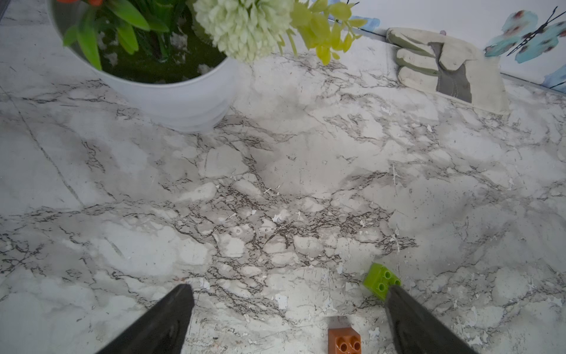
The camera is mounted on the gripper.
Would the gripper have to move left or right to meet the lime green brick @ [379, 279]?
right
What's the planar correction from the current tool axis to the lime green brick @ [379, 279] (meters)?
0.114m to the right; 0.122m down
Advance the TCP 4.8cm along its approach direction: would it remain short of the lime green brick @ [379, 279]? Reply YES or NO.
YES
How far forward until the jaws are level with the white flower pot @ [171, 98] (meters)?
0.095m
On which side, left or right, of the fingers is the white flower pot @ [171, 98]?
left
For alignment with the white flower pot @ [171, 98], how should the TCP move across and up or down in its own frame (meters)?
0.084m to the left; 0.073m up
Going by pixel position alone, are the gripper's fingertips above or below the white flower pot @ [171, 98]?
below
